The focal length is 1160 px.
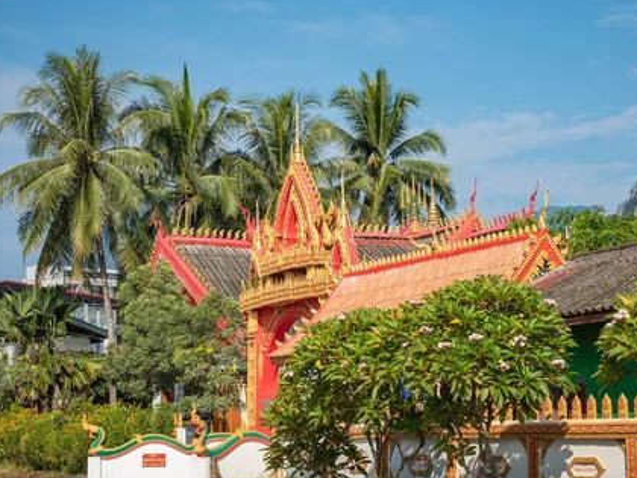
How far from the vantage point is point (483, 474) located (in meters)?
16.9

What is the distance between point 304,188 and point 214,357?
588 centimetres

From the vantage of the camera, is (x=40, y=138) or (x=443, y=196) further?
(x=443, y=196)

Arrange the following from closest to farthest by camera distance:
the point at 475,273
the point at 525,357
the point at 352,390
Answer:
the point at 525,357 < the point at 352,390 < the point at 475,273

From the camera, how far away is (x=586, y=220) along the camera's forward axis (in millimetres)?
37662

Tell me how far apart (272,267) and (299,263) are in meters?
1.33

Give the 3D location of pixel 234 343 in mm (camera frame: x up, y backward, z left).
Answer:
(-2863, -31989, 2299)

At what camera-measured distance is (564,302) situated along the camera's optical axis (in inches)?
696

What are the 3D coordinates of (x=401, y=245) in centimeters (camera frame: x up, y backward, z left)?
(-16, -3056, -217)

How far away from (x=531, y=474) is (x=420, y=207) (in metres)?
27.6

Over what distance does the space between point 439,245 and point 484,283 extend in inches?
323

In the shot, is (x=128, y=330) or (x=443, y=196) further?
(x=443, y=196)

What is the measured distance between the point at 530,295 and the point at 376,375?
236cm

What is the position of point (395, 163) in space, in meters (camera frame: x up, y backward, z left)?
(3.11, -47.59, -3.14)

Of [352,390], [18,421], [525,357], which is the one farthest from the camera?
[18,421]

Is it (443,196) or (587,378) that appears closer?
(587,378)

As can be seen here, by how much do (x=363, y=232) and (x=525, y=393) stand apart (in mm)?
16364

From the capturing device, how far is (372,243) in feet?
98.7

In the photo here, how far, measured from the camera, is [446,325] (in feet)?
48.7

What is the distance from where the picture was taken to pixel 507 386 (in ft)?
46.6

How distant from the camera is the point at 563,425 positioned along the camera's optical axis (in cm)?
1566

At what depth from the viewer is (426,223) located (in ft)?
111

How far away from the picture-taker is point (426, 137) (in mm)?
47685
